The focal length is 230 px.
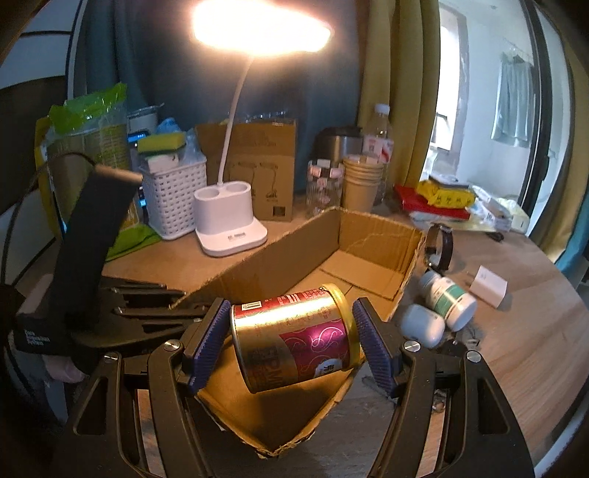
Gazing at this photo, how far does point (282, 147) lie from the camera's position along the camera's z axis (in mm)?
327

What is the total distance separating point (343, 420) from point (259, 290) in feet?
0.472

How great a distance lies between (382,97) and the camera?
371 millimetres

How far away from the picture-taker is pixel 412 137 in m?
0.422

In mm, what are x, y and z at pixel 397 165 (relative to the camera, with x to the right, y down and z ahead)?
(246, -174, 468)

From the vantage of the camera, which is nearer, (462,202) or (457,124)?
(462,202)

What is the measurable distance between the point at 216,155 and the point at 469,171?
99.19 inches

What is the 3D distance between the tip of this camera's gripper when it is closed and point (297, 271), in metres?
0.131

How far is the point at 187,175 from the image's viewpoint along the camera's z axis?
0.310 meters

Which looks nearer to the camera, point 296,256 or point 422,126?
point 296,256

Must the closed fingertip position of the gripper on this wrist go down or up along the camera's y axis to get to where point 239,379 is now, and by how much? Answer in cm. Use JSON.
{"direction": "down", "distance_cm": 7.8}

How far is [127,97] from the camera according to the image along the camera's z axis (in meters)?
0.351

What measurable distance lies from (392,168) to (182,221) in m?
0.450

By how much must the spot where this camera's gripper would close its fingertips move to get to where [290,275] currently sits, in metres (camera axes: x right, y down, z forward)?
(-0.002, 0.003, 0.122)

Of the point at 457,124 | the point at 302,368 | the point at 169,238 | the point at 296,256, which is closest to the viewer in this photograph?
the point at 302,368

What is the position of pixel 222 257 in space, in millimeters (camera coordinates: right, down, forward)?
(-95, 23, 307)

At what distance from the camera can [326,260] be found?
30.0 centimetres

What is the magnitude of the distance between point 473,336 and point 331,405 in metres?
0.218

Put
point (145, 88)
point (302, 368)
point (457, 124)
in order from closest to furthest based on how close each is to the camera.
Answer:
point (302, 368)
point (145, 88)
point (457, 124)

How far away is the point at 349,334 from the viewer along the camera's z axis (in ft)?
0.334

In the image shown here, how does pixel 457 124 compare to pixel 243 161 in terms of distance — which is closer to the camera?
pixel 243 161

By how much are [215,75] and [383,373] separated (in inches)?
20.44

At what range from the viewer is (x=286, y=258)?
23.9 cm

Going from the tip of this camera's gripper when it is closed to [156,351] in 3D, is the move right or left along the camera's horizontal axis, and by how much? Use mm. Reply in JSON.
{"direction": "left", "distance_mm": 52}

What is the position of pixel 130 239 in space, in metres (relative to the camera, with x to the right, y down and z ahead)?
(-0.251, -0.001, 0.290)

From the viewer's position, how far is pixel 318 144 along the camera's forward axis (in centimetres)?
42.7

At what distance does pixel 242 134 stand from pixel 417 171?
0.409 meters
